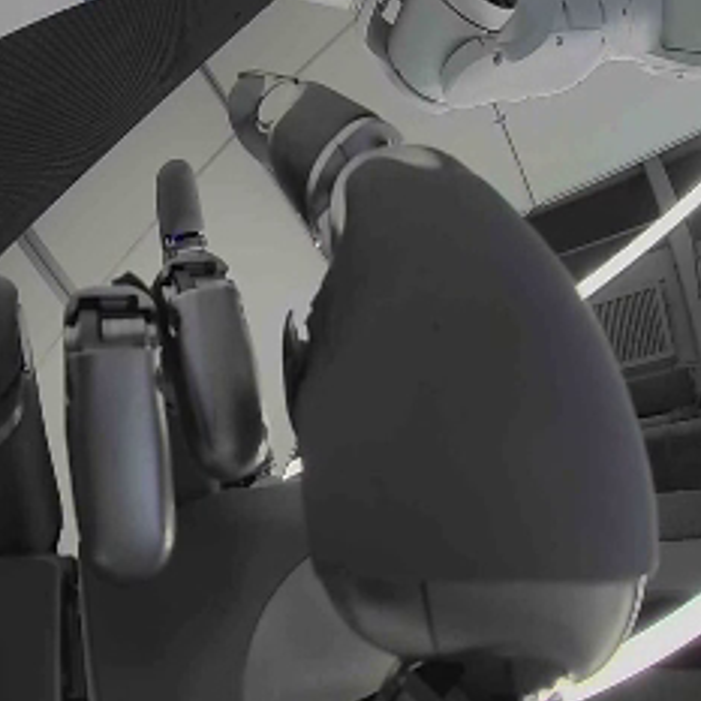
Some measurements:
Input: Relative to the camera, is point (642, 326) farther off than point (88, 31)?
[1] Yes
[2] No
Output: 1
Input: how much further is point (624, 233) than point (251, 218) from the cam
[1] 228 cm
[2] 491 cm
[3] 105 cm
[4] 1059 cm
Output: 3
Input: Is point (118, 239) less than 170 cm from the camera?
[1] Yes
[2] No
Output: 1
Input: Point (79, 124) or point (630, 215), farther from camera?
[1] point (79, 124)
[2] point (630, 215)
Output: 2
